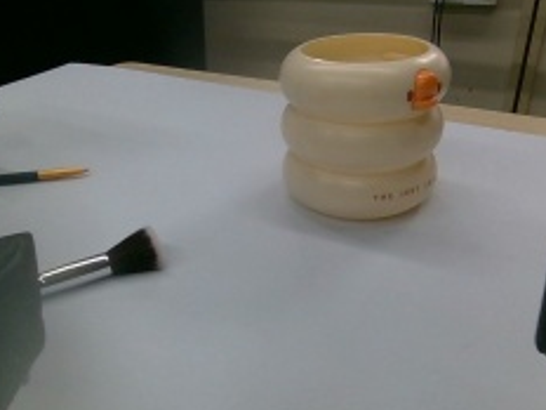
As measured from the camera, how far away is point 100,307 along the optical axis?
0.265 m

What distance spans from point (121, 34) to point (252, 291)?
131.8 cm

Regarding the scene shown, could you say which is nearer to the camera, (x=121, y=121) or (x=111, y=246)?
(x=111, y=246)

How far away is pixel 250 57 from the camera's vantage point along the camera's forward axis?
1843 mm

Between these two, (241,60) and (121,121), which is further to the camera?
(241,60)

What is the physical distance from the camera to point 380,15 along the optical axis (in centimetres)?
155.7

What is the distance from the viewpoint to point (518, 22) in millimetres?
1403

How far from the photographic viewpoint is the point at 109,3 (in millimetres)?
1345

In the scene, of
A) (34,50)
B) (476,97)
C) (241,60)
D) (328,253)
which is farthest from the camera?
(241,60)

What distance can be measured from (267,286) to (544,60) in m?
1.418

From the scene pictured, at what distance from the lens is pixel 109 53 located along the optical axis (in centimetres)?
139.1

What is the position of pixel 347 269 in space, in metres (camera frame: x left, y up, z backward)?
(-0.041, -0.036, -0.288)

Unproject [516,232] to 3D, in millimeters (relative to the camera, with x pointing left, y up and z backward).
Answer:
(-146, -16, -315)

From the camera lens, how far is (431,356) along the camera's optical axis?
23.0 centimetres

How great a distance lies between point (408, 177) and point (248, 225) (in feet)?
0.341

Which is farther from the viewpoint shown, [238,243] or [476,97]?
[476,97]

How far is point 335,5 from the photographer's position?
1611 millimetres

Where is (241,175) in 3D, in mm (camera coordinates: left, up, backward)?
(25, 22, -394)

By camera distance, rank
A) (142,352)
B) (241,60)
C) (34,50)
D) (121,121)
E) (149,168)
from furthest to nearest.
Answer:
(241,60), (34,50), (121,121), (149,168), (142,352)

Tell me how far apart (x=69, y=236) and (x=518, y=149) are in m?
0.345

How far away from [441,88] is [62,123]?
38.1 centimetres

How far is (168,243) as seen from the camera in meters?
0.315

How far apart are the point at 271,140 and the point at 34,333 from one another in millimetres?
382
